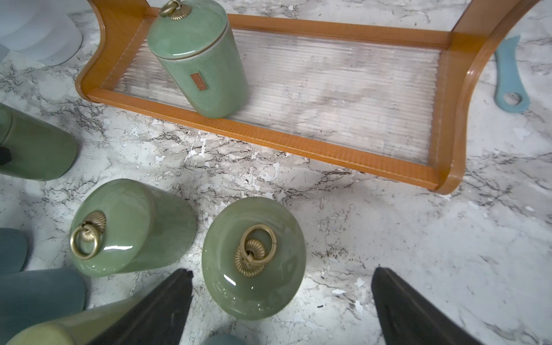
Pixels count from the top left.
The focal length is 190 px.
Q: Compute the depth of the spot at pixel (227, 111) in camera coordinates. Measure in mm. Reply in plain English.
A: 239 mm, roughly.
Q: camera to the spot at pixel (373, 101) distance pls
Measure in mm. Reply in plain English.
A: Maybe 242 mm.
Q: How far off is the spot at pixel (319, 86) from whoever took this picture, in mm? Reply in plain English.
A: 261 mm from the camera.
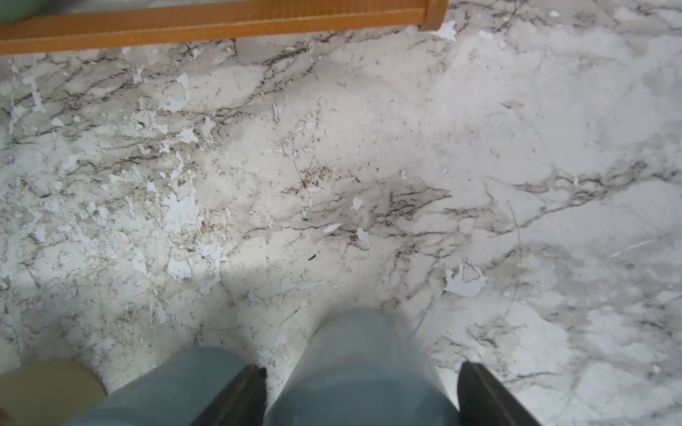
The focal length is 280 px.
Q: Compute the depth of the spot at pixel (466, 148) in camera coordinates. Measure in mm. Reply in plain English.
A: 181 mm, roughly.
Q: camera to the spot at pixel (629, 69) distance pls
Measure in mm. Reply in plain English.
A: Maybe 177 mm.
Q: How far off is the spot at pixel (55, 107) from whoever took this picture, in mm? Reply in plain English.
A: 206 mm from the camera.
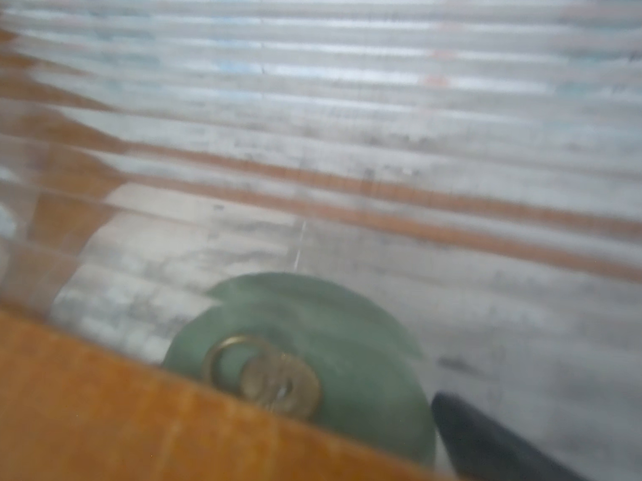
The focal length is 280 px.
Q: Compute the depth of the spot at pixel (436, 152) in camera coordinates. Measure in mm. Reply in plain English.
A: 225 mm, roughly.
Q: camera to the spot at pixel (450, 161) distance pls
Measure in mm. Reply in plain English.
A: Maybe 223 mm.
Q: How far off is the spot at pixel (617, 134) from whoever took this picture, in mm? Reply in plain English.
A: 234 mm from the camera.
